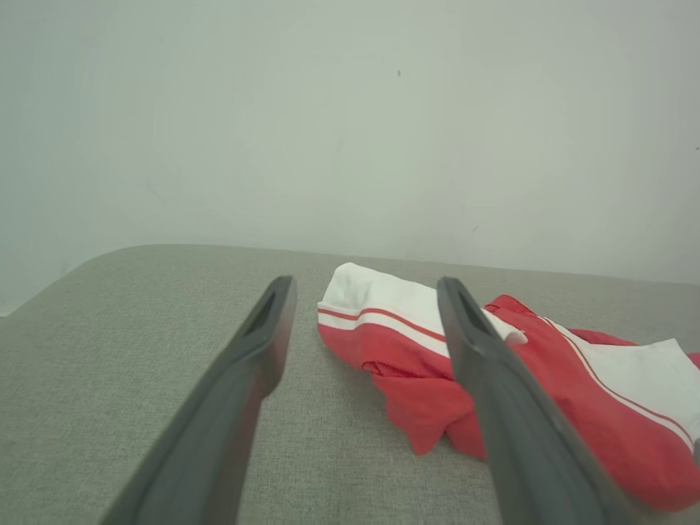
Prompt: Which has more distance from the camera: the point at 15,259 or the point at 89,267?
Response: point at 15,259

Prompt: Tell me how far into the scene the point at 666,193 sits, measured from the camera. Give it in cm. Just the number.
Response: 63.9

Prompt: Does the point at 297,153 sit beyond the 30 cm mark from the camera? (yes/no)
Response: yes

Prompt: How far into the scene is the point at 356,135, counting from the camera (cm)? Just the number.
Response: 57.5

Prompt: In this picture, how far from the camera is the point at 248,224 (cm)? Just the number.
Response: 63.5

